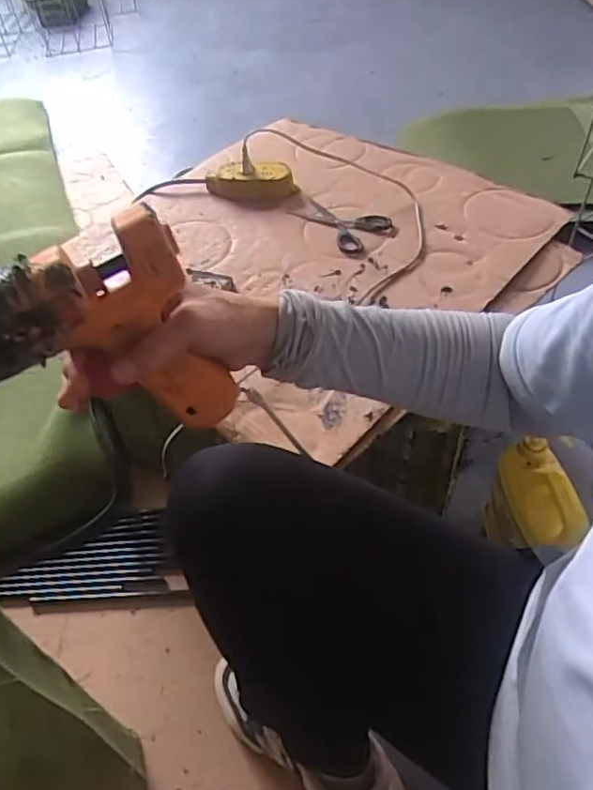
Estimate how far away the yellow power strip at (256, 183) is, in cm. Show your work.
Edge pixels: (205, 185), (294, 179)
Physical size ≈ 13.7 cm
Size in the image = √((294 - 205)² + (185 - 179)²) = 89 px
Focal length ≈ 600 px
Distance = focal length × physical size / size in the image = 600 × 13.7 / 89 = 92.4 cm
